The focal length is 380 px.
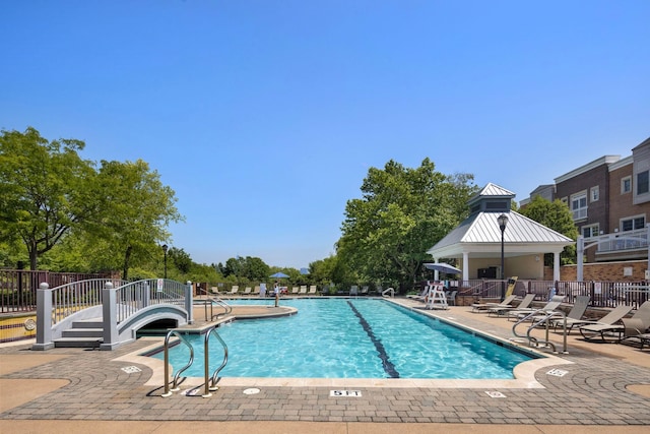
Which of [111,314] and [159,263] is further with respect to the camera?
[159,263]

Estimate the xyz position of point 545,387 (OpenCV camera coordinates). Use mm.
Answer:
(3440, 2657, 5879)

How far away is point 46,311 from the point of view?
30.7 ft

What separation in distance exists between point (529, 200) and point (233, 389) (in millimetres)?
47031

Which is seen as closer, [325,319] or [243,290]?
[325,319]

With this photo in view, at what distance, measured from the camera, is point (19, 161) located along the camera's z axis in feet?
54.1

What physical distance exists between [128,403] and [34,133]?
18.3 meters

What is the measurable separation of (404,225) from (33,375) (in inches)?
1088

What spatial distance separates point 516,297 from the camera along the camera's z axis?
60.4 ft

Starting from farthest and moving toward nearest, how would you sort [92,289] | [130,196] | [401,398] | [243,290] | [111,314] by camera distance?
[243,290]
[130,196]
[92,289]
[111,314]
[401,398]

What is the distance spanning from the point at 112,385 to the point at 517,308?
51.5 ft

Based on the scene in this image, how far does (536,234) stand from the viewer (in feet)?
80.0

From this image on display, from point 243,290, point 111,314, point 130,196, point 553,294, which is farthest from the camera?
point 243,290

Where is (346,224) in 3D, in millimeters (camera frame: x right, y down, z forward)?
(2073, 675, 35844)

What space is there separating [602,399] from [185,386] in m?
6.10

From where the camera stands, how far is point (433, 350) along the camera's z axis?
36.6 ft

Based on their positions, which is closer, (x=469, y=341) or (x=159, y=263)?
(x=469, y=341)

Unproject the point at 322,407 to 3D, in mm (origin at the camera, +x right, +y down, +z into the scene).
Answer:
(-34, 2511, 4992)

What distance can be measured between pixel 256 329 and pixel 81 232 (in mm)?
12884

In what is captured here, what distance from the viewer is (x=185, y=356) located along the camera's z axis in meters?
10.2

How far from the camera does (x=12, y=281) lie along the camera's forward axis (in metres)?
11.7

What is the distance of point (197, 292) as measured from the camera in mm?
34562

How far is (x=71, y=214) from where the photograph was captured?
1916cm
